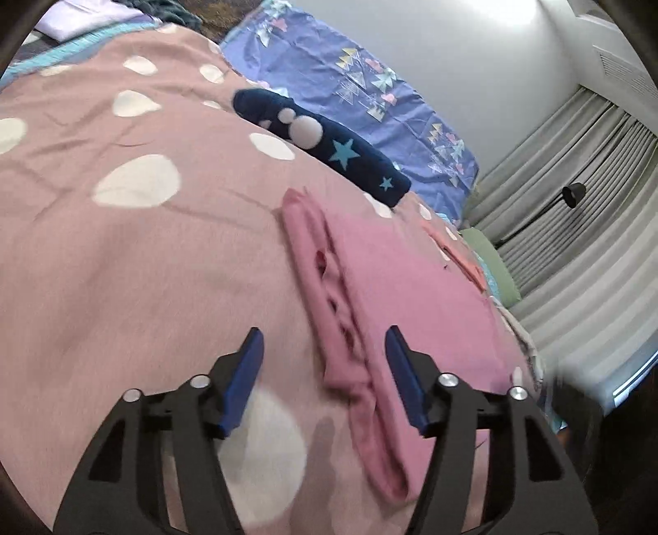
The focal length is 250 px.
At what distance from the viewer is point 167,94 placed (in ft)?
0.81

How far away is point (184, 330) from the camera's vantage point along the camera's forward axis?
106 millimetres

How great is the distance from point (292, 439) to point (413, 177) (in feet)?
4.00

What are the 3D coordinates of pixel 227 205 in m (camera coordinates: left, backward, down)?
(0.074, -0.176, -0.046)

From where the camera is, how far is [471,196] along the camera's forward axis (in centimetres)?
136.4

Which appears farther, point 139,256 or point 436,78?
point 436,78

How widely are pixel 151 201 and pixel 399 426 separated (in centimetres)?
22.1

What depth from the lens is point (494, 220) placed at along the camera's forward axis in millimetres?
1383

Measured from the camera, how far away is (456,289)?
1.308 feet

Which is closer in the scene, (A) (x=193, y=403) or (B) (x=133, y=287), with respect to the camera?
(A) (x=193, y=403)

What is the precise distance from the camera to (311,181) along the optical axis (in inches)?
11.47

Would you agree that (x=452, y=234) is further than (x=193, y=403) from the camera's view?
Yes

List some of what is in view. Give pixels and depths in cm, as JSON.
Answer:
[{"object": "navy star cloth", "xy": [330, 144], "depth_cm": 41.0}, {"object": "spotted bedspread", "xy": [122, 247], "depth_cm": 10.6}]

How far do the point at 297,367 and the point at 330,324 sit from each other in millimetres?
38

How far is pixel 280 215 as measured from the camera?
0.683 ft

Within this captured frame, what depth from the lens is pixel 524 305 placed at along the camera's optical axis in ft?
3.60

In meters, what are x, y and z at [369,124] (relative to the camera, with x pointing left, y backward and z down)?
(-0.185, -0.954, -0.611)

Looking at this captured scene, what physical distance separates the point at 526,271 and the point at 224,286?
5.044 feet
